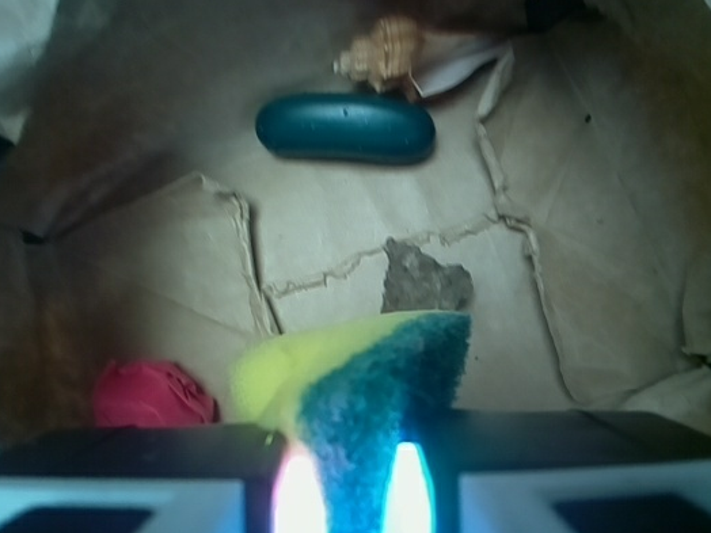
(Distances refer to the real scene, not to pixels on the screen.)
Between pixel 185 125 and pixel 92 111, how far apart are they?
0.038 m

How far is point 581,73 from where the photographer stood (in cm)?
19.2

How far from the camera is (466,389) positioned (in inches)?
7.17

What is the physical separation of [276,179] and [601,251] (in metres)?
0.141

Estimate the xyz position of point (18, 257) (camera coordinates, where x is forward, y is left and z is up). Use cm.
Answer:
(15.3, 12.4, 0.4)

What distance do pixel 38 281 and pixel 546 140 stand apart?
231 millimetres

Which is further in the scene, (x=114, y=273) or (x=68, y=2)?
(x=114, y=273)

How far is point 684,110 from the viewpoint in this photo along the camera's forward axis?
16.6cm

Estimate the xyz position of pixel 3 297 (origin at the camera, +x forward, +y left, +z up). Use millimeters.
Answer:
(130, 111, -9)

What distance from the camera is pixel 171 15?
15.6 cm

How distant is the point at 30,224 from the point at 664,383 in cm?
26.8

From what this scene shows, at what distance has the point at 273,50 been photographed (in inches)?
7.34

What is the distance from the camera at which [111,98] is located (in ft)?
0.539

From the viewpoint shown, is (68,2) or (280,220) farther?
(280,220)

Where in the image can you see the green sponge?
(368, 411)

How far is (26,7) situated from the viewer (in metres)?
0.103

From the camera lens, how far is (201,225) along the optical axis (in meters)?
0.191

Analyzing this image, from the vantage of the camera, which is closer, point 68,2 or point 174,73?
point 68,2
